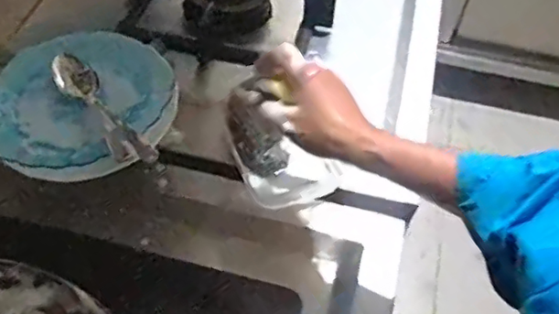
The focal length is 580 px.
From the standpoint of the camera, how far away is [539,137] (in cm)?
182.6

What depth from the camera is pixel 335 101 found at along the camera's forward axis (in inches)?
18.62

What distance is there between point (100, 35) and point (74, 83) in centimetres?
7.5

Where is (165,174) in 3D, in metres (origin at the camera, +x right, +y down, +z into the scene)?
(-0.123, 0.019, 0.621)

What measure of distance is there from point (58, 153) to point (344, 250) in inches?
12.27

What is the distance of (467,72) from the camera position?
177.0cm

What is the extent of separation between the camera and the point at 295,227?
61.2 centimetres

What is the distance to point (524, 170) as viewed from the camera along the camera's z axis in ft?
1.340

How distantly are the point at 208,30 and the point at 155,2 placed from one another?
9.7 centimetres

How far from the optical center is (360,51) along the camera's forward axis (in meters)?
0.821

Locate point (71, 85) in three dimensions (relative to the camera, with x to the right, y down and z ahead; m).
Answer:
(-0.234, -0.080, 0.657)

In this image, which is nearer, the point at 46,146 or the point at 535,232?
the point at 535,232

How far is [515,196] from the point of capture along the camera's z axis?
1.307 feet

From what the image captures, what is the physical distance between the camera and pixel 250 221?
0.614 metres

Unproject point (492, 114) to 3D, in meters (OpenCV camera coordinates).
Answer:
(0.673, -0.133, 1.820)

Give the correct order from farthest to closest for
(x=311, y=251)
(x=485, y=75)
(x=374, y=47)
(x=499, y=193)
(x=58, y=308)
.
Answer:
(x=485, y=75) → (x=374, y=47) → (x=311, y=251) → (x=58, y=308) → (x=499, y=193)

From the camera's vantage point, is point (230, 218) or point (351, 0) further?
point (351, 0)

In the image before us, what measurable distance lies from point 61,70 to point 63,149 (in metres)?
0.105

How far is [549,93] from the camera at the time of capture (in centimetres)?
173.7

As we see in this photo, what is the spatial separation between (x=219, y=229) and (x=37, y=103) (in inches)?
9.87

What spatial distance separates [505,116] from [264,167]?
141.2 centimetres

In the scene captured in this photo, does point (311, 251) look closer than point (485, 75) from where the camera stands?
Yes

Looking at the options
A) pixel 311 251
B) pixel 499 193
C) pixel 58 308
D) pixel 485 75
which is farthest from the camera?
pixel 485 75
